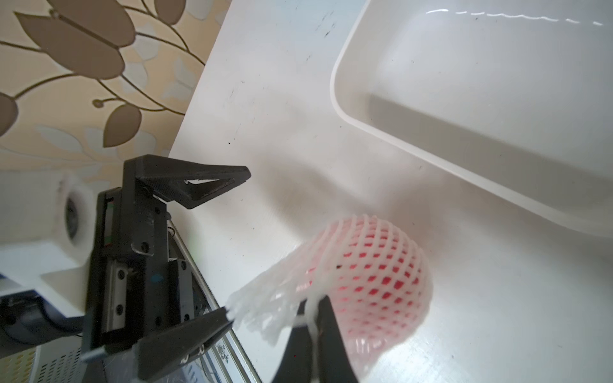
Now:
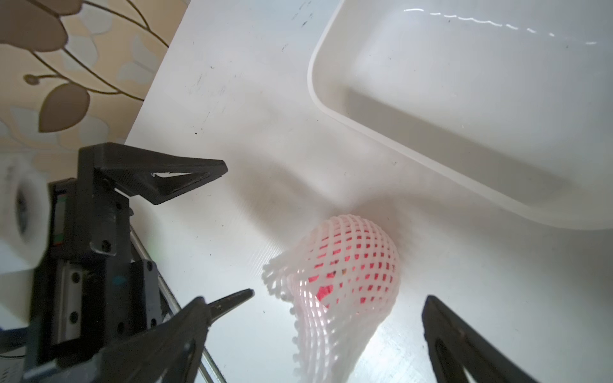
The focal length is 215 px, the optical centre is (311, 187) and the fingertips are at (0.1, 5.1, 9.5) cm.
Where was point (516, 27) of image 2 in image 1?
[554, 19]
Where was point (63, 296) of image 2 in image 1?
[111, 291]
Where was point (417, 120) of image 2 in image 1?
[443, 124]
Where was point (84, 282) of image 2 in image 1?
[128, 279]
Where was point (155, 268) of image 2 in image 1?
[191, 267]
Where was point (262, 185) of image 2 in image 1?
[291, 190]
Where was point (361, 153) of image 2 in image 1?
[385, 157]
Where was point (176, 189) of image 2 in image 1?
[206, 195]
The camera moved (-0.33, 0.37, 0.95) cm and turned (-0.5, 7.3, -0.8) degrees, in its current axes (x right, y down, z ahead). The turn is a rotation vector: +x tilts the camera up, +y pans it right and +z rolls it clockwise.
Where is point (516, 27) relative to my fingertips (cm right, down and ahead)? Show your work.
Match in image 1: (554, 19)
Lens distortion: small
Corrected for the turn = (554, 19) rotated by (0.5, -7.3, 0.8) degrees = (502, 39)
Parallax in x = 502 − 516 = -14 px
Pixels from centre = 502 − 311 = 191 px
Depth = (focal length × move right − pixels from centre × move ahead) / parallax = (215 × (-0.33) − 191 × 0.95) / (-14) = (-70.95 − 181.45) / (-14) = -252.4 / (-14) = 18.0 cm
Right of the camera ≈ 17.2 cm
Down from the camera ≈ -12.6 cm
Offset = (right, down, depth) − fingertips = (17.2, -12.6, 18.0) − (0.1, 5.1, 9.5) = (17.1, -17.7, 8.5) cm
Would closing now pinch that exact spot? no
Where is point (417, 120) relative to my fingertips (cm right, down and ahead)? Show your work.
Match in image 1: (443, 124)
Lens distortion: small
Corrected for the turn = (443, 124) rotated by (0.5, -7.3, 0.8) degrees = (409, 128)
Parallax in x = 409 − 417 = -8 px, too small to triangulate
Depth by eye ≈ 21.1 cm
Right of the camera ≈ 10.4 cm
Down from the camera ≈ -6.1 cm
Offset = (right, down, depth) − fingertips = (10.4, -6.1, 21.1) − (0.1, 5.1, 9.5) = (10.3, -11.2, 11.6) cm
Would closing now pinch that exact spot? no
